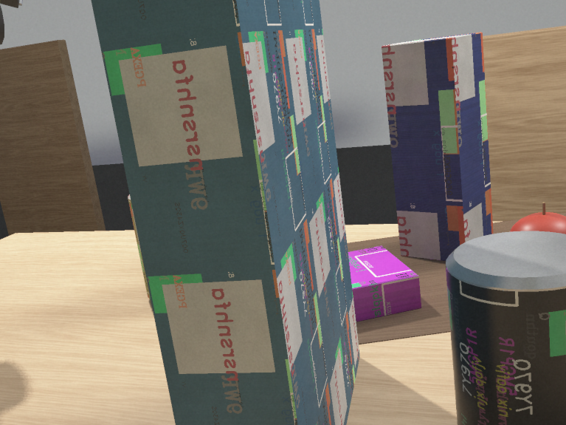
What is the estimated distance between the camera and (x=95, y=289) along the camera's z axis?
0.681 metres

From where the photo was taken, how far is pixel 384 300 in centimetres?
51.5

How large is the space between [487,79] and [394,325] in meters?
1.490

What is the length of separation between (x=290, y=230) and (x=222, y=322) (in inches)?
1.92

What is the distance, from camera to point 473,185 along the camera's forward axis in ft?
1.993

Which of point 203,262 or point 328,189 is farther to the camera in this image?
point 328,189

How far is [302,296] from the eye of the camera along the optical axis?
11.43 inches

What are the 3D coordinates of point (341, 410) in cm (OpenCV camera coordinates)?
(3.3, 11.3, 36.8)

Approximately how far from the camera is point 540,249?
0.311m

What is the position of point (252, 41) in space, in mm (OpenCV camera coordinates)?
(-11, -63, 240)

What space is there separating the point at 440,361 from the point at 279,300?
0.746 ft

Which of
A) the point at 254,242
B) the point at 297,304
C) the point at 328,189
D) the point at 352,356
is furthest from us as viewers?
the point at 352,356

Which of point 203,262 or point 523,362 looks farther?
point 523,362

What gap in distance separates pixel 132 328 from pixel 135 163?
0.349 m

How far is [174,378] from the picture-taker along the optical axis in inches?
10.66

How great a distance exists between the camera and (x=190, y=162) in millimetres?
243

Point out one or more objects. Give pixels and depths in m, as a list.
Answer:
- box (438,143): 0.589 m

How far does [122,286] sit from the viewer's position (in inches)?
26.70
